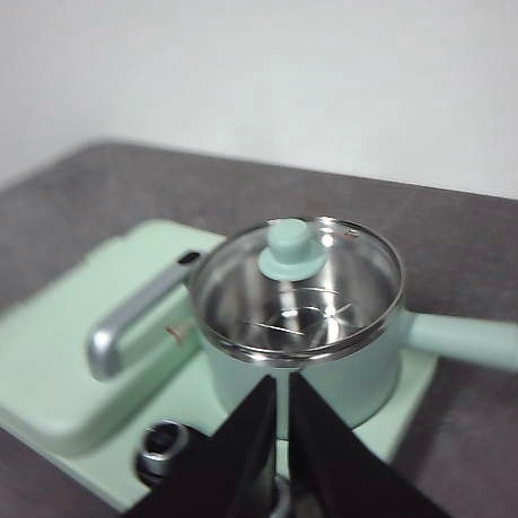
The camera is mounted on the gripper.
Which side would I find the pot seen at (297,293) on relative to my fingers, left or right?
right
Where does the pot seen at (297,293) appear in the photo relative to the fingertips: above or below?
above
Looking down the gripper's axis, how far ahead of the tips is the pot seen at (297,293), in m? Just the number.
0.284
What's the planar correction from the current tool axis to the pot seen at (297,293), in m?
right: 0.014, then down: 0.101
